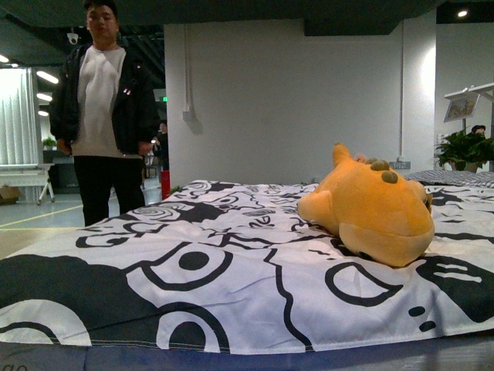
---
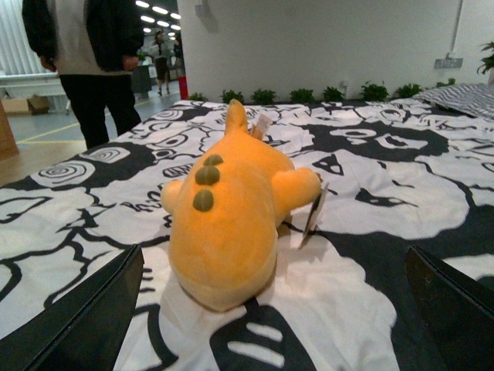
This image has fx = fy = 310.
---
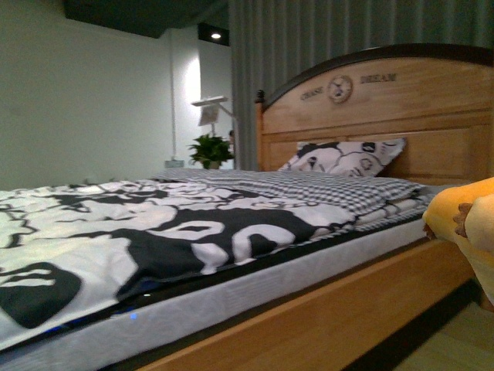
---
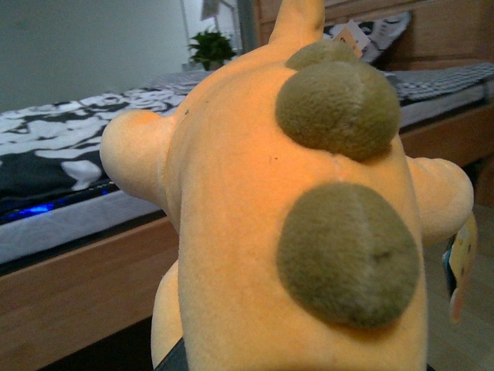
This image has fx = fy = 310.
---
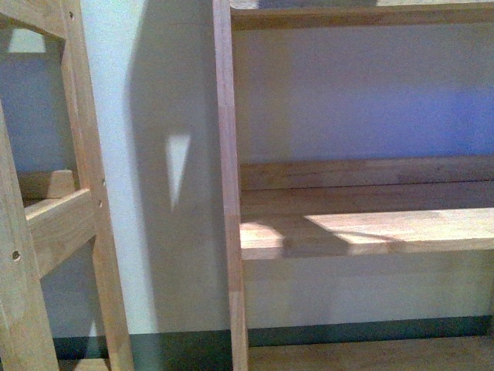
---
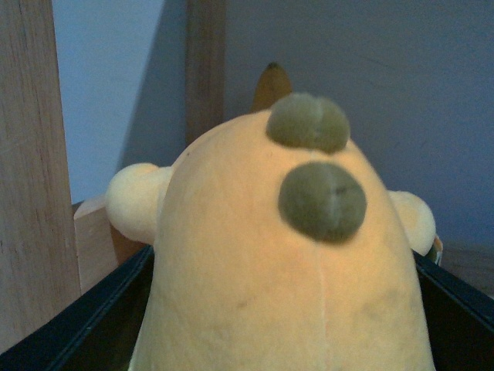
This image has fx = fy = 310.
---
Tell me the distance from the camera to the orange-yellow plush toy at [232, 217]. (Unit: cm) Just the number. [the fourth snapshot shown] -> 6.0
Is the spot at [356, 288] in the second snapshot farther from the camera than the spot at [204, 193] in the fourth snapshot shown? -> Yes
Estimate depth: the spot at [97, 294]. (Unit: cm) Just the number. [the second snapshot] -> 7.4
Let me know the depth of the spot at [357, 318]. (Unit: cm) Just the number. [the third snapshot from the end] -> 4.4
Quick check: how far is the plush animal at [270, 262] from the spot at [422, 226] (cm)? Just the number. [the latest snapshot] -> 12.9
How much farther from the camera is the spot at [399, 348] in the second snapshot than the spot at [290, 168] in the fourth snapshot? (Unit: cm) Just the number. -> 16.2
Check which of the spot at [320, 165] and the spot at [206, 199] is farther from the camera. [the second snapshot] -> spot at [320, 165]
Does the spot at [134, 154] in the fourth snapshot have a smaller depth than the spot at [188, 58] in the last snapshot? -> Yes
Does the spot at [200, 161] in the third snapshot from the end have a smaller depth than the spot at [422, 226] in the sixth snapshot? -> Yes
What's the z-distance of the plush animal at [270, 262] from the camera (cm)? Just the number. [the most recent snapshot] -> 6.5
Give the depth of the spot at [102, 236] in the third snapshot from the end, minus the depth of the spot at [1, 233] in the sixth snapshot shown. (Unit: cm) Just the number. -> 30.0
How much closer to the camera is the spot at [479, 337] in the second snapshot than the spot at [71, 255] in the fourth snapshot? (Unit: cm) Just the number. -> 33.0
